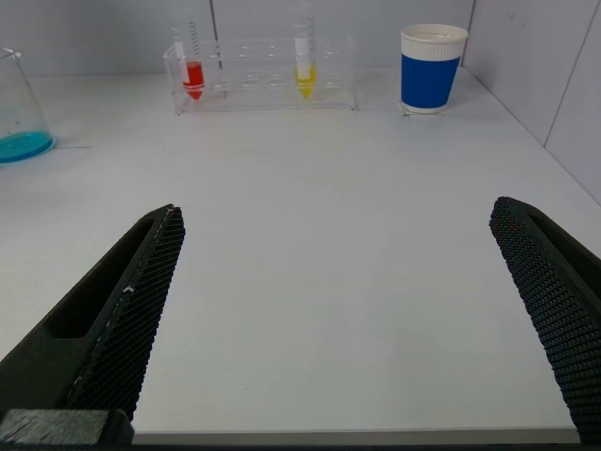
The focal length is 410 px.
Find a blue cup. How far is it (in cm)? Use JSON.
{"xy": [432, 42], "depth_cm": 45.3}
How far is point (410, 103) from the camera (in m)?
0.51
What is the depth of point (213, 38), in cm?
64.9
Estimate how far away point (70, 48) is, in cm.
65.8
